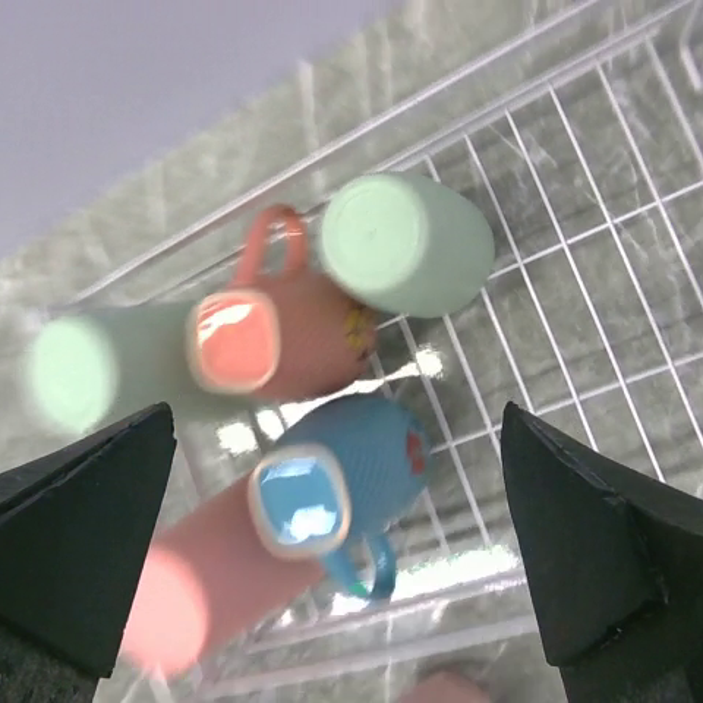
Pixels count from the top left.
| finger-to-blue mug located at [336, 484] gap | 12.6 centimeters |
